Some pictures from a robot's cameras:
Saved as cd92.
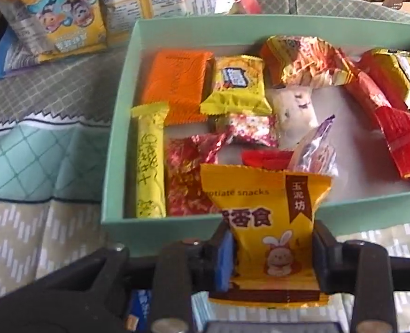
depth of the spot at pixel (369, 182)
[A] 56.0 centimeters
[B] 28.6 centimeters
[B]
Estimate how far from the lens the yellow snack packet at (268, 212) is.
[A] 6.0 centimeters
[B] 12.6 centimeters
[B]
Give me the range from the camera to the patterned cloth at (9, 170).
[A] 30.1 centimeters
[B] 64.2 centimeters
[A]
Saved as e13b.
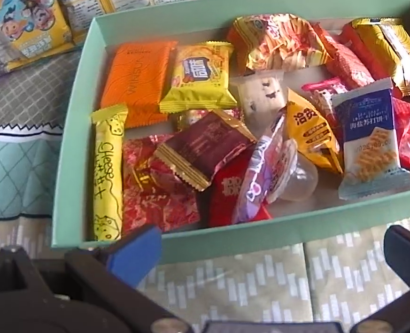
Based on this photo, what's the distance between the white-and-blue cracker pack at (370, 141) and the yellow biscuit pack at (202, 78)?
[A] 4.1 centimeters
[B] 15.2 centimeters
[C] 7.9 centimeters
[B]
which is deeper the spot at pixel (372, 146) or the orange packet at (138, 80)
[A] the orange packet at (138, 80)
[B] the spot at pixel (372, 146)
[A]
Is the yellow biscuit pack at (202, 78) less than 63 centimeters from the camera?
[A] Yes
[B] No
[A]
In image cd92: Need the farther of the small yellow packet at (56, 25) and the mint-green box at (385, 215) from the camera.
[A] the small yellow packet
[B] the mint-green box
[A]
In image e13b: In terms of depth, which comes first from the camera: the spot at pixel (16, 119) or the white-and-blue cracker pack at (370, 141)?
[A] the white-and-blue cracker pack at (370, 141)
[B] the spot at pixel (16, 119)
[A]
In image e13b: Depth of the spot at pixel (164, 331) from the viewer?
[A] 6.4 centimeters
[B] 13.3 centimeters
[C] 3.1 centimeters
[A]
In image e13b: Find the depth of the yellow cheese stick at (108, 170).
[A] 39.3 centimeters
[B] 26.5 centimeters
[B]
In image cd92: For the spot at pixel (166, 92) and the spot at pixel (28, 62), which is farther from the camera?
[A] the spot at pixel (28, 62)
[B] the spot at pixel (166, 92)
[A]
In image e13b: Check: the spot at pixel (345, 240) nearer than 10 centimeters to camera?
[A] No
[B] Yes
[A]
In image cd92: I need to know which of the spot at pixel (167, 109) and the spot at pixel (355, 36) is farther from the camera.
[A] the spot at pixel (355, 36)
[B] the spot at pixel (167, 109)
[A]
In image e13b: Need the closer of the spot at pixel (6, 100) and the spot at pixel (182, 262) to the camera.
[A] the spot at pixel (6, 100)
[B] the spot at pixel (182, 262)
[B]
